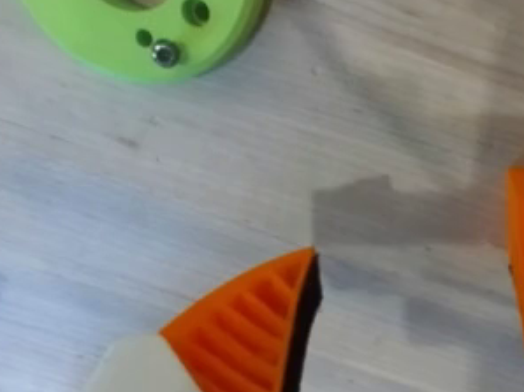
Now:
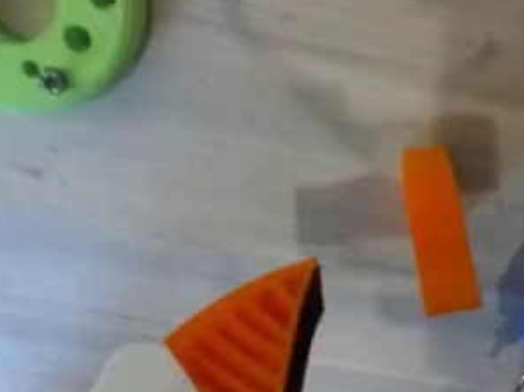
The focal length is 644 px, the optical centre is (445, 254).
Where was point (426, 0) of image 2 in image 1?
out of view
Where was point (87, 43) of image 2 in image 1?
[204, 17]
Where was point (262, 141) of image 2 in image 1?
[364, 139]
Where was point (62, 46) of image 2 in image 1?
[179, 18]
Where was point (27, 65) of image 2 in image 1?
[141, 34]
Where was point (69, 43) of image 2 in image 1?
[186, 15]
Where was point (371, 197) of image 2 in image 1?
[467, 212]
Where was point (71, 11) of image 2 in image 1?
out of view
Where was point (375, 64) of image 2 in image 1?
[494, 73]
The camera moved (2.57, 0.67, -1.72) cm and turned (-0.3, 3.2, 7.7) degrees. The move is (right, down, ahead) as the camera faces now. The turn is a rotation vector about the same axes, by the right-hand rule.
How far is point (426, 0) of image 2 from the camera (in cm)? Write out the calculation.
Match in image 1: out of view, so can't triangulate
Depth ≈ 27.2 cm
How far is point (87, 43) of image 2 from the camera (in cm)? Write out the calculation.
Match in image 1: (204, 17)
Lens distortion: small
Without the rotation = (204, 17) rotated by (0.3, -3.2, -7.7) degrees = (131, 45)
Disparity in x = 131 - 87 = 44 px
Pixels from centre = 131 - 445 = -314 px
Depth = (focal length · move right - pixels from centre · move ahead) / disparity = (644 · 2.57 - (-314) · (-1.72)) / 44 = (1655.08 - 540.08) / 44 = 1115 / 44 = 25.3 cm
